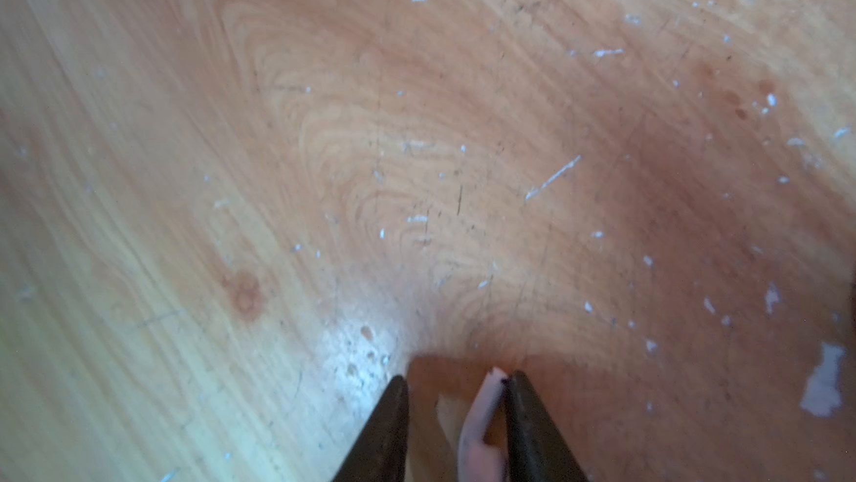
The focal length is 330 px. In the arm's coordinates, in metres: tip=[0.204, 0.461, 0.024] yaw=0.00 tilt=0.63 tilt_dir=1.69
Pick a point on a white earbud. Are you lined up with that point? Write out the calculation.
White earbud: at (483, 427)
Where the gripper would land if it went straight down: (456, 383)
Offset right in the image: about 0.008 m
Offset up in the image: about -0.011 m
Image right, in the arm's axes = (cos(yaw), sin(yaw)) = (cos(0.00), sin(0.00)) = (1.000, 0.000)
Image up, in the arm's axes = (-sin(yaw), cos(yaw)) = (0.000, 1.000)
Move = offset right * image right + offset up * image up = 0.008 * (1.000, 0.000) + (-0.011) * (0.000, 1.000) = (0.008, -0.011) m
Goal = tip + move = (0.204, 0.461) + (0.008, -0.011) = (0.212, 0.450) m
Distance to move = sqrt(0.008^2 + (-0.011)^2) = 0.014 m
Lined up (within 0.02 m)? 0.014 < 0.02, so yes
